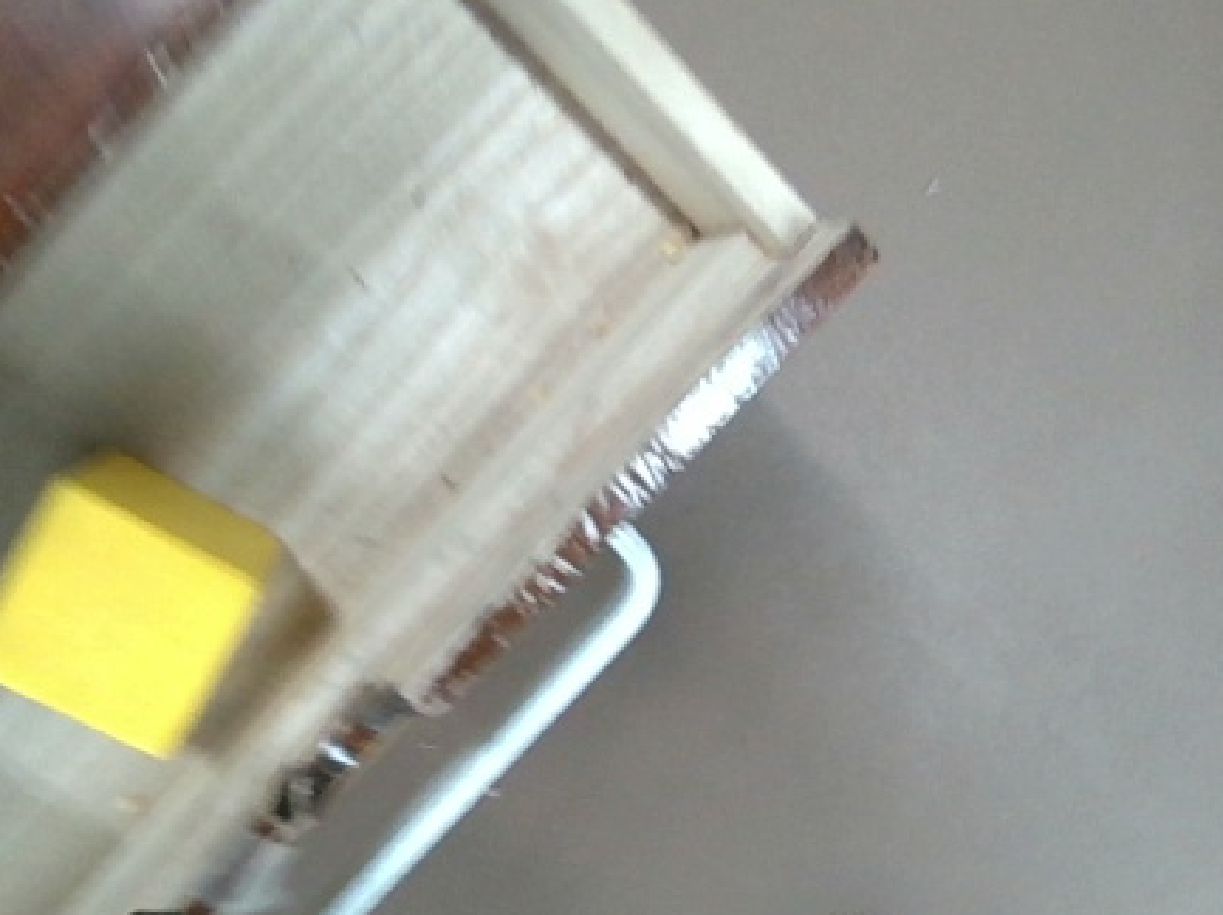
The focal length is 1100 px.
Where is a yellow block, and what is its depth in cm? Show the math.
Pixel: (111, 619)
Edges: (64, 712), (183, 487)
Apparent size = √((183 − 64)² + (712 − 487)²) = 255 px
Actual size ≈ 6.1 cm
Depth = focal length × actual size ÷ apparent size = 1100 × 6.1 ÷ 255 = 26.3 cm
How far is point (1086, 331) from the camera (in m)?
0.437
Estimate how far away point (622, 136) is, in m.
0.270
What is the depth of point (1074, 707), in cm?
47.2
